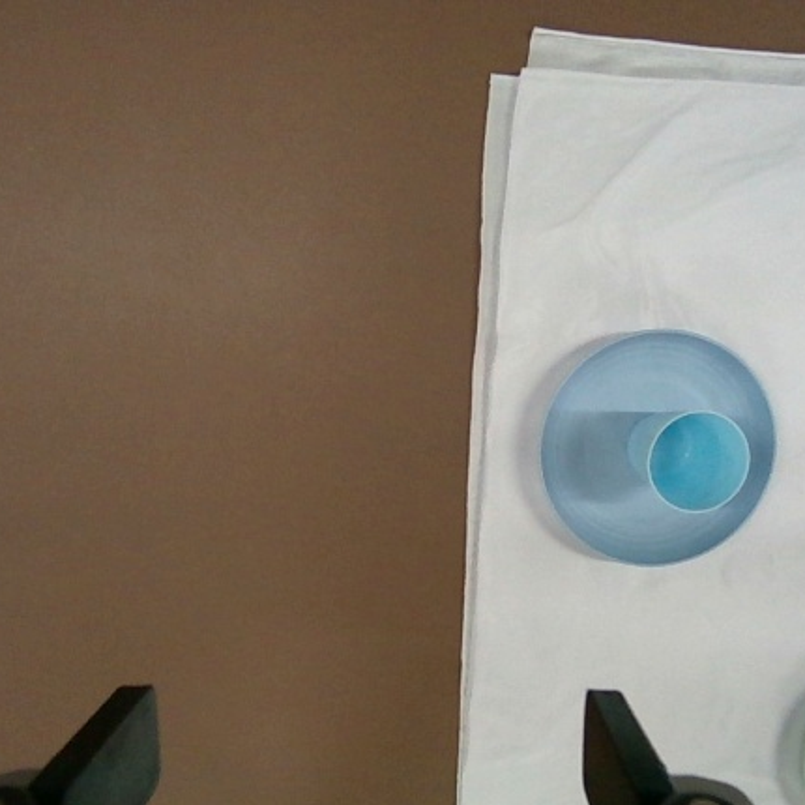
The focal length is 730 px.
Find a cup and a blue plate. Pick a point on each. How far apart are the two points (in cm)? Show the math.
Cup: at (691, 457), depth ~ 58.6 cm
Blue plate: at (644, 373), depth ~ 60.7 cm
Offset in the image plane ~ 7.7 cm
Depth offset = 60.7 - 58.6 = 2.1 cm
Distance = sqrt(offset in the image plane**2 + depth offset**2) = sqrt(7.7**2 + 2.1**2) = 8.0 cm
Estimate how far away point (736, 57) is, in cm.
57.4
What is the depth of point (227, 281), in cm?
59.8
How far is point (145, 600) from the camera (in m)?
0.637
